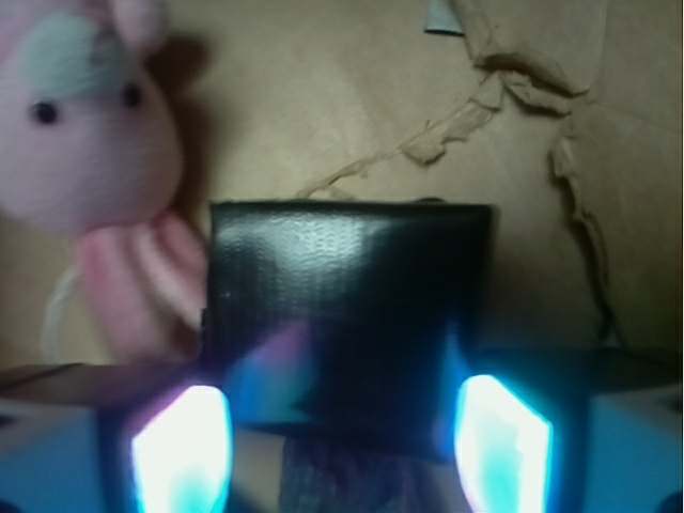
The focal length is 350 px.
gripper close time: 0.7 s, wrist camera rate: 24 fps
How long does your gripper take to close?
My gripper takes 0.7 s to close.
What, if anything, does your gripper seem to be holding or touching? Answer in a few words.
Possibly a dark, shiny box
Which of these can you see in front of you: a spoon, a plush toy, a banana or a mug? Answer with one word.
Plush
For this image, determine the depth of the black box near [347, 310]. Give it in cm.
6.5 cm
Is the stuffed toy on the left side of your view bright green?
No, the stuffed toy on the left is pink.
